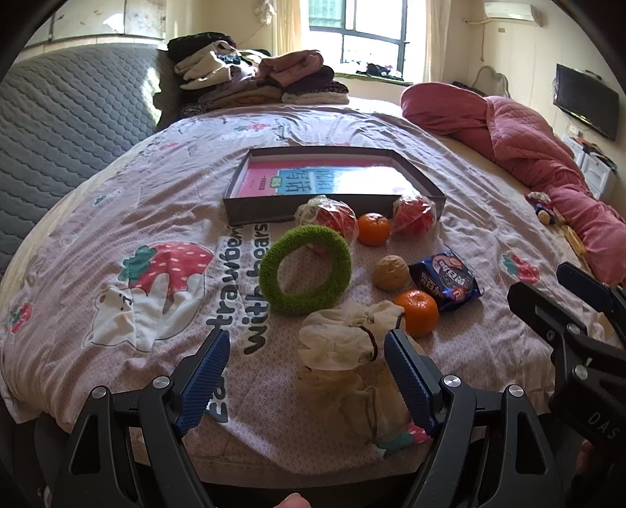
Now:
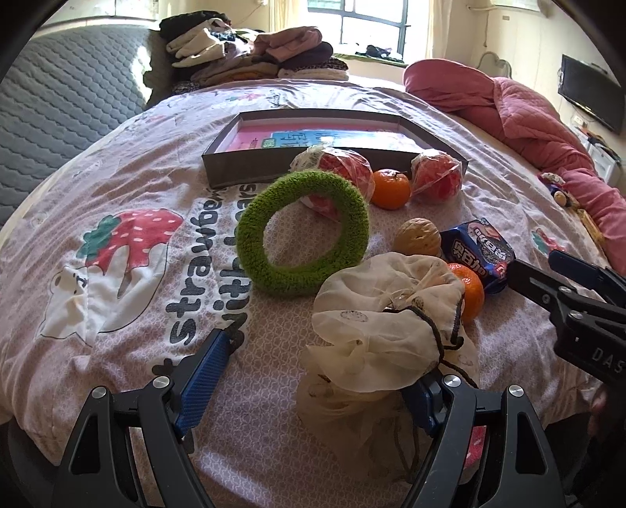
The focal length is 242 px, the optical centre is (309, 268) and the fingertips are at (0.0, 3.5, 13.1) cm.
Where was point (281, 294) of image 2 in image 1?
[289, 312]
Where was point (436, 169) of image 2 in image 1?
[411, 212]
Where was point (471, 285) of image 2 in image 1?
[425, 306]
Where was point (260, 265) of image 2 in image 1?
[276, 294]
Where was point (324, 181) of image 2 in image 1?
[319, 234]
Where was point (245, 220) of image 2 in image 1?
[265, 263]
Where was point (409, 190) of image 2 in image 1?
[389, 230]
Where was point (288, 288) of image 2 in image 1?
[295, 309]
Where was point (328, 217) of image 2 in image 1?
[323, 256]
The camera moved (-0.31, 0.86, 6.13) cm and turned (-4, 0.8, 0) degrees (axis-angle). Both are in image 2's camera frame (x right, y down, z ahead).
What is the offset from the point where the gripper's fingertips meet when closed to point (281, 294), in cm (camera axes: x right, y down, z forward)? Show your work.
Same point in image 1: (289, 312)
Lens distortion: small
With the camera's turn undone = (289, 312) rotated by (4, -0.8, 0) degrees = (286, 295)
Parallax in x = 286 - 281 = 5 px, too small to triangulate
Depth by eye ~ 13.2 cm
Right of the camera = (x - centre x) * depth / focal length = (281 - 309) * 13.2 / 242 = -1.5 cm
Down from the camera = (y - centre y) * depth / focal length = (294 - 268) * 13.2 / 242 = 1.4 cm
From the fingertips = (right, down, depth) - fingertips = (-1.5, 1.4, 13.2) - (0.0, 3.5, 13.1) = (-1.5, -2.1, 0.1) cm
Between the fingers? no
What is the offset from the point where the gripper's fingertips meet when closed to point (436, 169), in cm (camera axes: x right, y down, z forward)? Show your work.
Same point in image 1: (411, 212)
Lens distortion: too large to triangulate
Depth by eye ~ 17.3 cm
Right of the camera ~ 10.8 cm
Down from the camera ~ -8.4 cm
From the fingertips = (right, down, depth) - fingertips = (10.8, -8.4, 17.3) - (0.0, 3.5, 13.1) = (10.8, -11.9, 4.2) cm
Between the fingers? no
